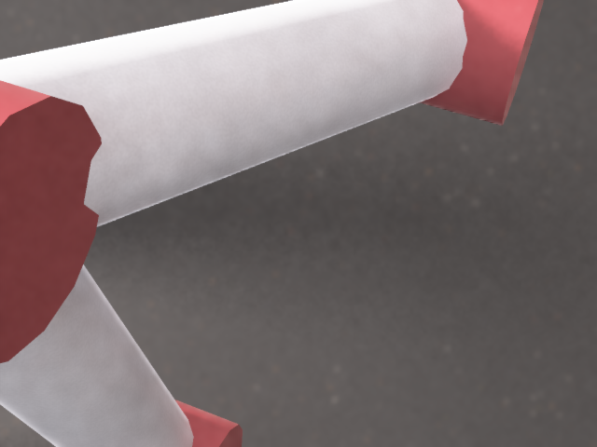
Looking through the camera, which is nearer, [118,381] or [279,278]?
[118,381]

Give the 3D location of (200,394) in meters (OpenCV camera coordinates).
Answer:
(-0.056, 0.097, 0.490)

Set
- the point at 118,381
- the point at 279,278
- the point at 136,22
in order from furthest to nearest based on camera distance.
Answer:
the point at 136,22 → the point at 279,278 → the point at 118,381

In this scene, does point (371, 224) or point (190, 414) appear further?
point (371, 224)

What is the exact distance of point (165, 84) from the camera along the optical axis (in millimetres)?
188

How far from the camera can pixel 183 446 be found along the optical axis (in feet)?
1.07

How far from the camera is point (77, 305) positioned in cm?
20.7

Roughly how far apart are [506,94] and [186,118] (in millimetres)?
127

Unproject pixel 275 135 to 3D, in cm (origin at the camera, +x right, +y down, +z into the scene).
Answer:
(-0.6, -2.2, 21.5)

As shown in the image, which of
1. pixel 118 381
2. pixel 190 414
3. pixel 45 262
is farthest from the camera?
pixel 190 414

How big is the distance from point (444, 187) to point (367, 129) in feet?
0.24

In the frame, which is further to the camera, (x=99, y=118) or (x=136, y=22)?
(x=136, y=22)

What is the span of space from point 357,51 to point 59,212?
0.10 meters

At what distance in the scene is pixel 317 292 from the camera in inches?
20.96

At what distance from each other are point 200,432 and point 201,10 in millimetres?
437

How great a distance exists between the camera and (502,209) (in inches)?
22.57

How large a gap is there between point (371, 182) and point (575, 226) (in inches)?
5.39

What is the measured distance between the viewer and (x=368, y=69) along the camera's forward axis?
0.24 meters

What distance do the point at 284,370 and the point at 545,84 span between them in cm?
31.0

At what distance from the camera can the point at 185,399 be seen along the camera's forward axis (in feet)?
1.60

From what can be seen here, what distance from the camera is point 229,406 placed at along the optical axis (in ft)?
1.59

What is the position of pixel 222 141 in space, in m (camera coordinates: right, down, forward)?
(-0.018, -0.019, 0.201)

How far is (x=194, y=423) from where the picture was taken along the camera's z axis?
13.95 inches
